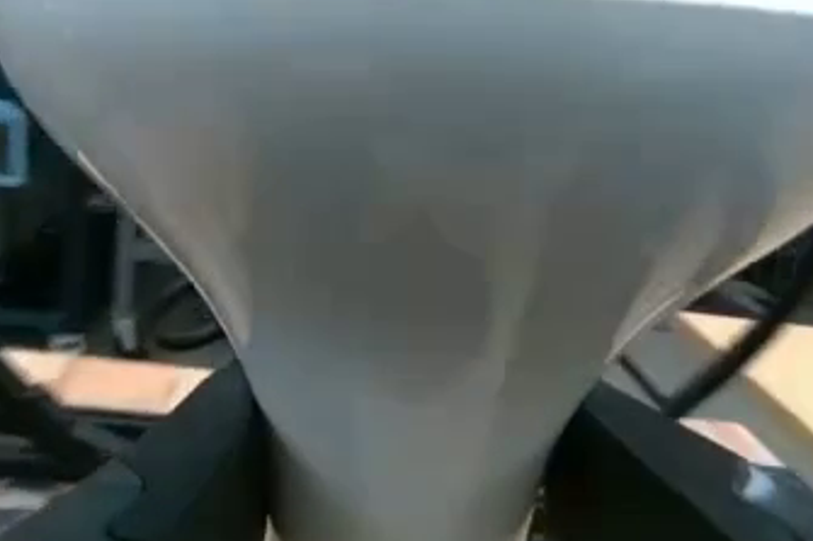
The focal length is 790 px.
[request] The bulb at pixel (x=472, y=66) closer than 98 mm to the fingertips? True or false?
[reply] True
